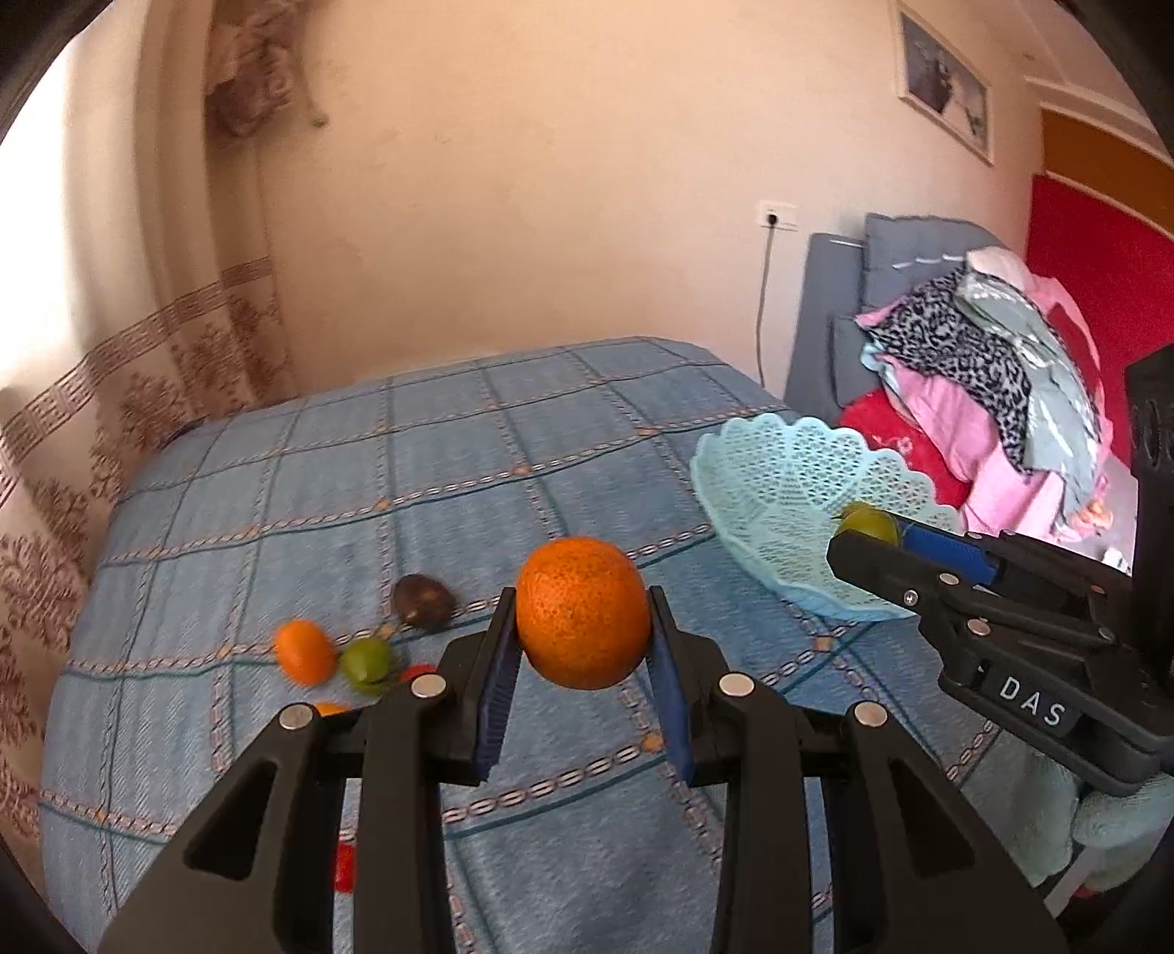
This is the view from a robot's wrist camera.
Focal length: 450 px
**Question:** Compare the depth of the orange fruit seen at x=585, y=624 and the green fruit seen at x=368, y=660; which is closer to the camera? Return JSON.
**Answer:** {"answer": "orange fruit"}

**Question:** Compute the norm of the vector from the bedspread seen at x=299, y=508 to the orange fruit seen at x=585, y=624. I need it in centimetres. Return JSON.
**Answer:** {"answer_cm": 35.6}

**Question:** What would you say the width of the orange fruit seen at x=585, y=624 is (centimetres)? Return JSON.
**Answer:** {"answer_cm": 3.1}

